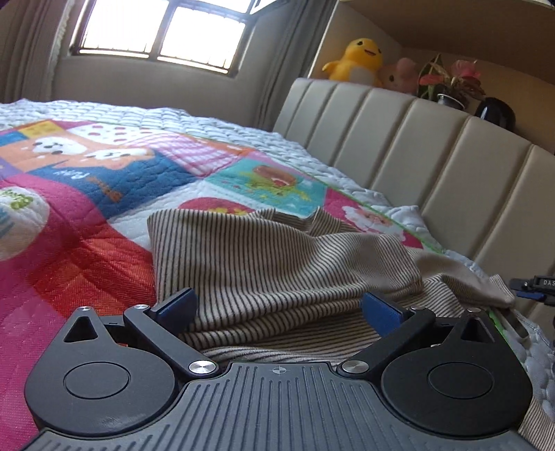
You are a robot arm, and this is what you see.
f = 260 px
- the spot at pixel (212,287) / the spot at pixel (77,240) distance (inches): 4.6
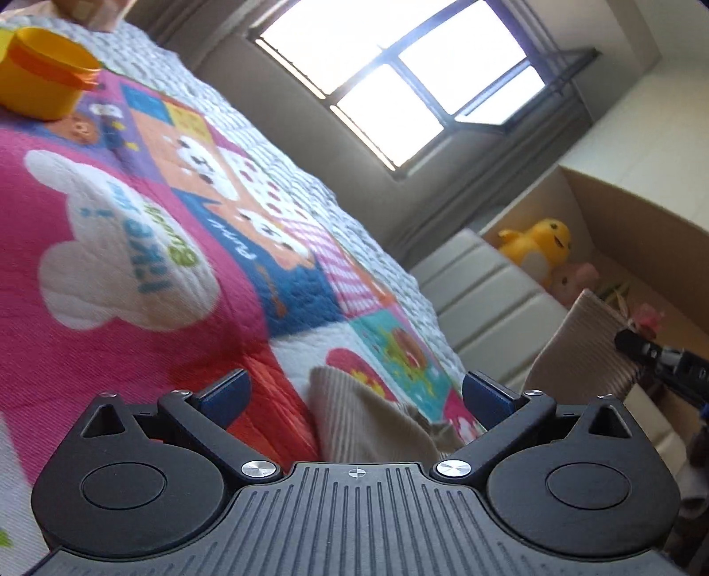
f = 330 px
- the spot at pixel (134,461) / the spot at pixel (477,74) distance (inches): 97.9
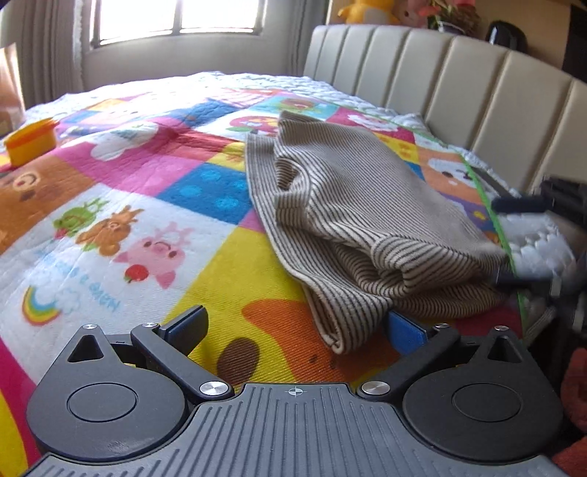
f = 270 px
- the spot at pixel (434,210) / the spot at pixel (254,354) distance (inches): 7.6
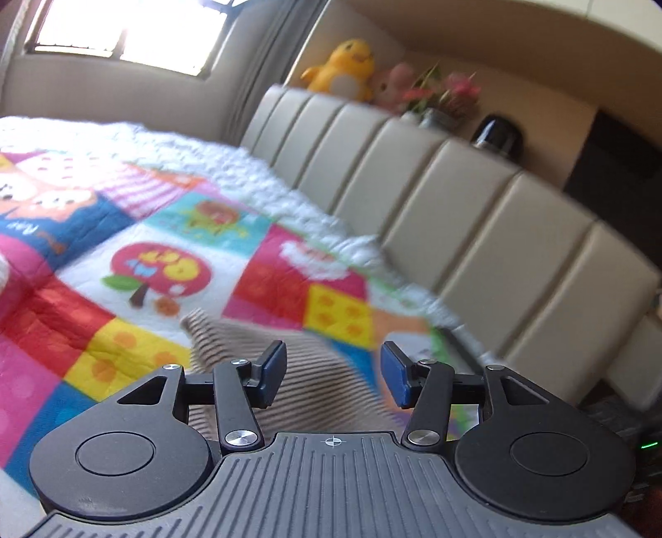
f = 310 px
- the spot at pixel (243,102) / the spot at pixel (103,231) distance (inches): 70.1
